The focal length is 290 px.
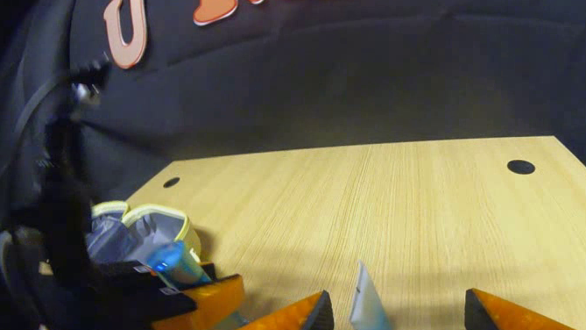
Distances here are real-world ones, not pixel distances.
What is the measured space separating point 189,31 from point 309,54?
0.298m

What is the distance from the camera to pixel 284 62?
0.531 m

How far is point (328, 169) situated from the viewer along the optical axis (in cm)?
54.3

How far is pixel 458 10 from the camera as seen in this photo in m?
0.349

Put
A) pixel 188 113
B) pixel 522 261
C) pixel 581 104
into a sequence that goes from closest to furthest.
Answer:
pixel 522 261 < pixel 581 104 < pixel 188 113

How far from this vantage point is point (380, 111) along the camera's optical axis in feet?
1.741

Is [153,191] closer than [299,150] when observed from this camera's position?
No

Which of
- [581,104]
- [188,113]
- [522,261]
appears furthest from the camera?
[188,113]

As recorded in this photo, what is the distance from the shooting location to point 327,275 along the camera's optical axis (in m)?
0.315

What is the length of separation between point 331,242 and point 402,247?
3.81 inches

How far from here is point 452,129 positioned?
497 millimetres

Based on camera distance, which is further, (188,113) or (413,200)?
(188,113)

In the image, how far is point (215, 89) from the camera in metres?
0.625

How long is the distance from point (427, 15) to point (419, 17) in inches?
0.59

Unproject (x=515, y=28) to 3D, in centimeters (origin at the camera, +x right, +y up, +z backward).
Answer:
(35.5, 28.7, -32.0)

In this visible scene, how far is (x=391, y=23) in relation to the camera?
1.348 ft

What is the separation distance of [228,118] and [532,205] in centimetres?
65.0

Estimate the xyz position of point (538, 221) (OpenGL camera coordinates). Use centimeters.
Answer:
(30.4, -8.3, -24.9)

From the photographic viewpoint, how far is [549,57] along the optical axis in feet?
1.041

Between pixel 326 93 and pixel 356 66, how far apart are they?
0.088 metres

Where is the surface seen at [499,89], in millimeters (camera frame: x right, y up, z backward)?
(372, 173, -403)

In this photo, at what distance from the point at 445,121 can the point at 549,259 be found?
37.3cm
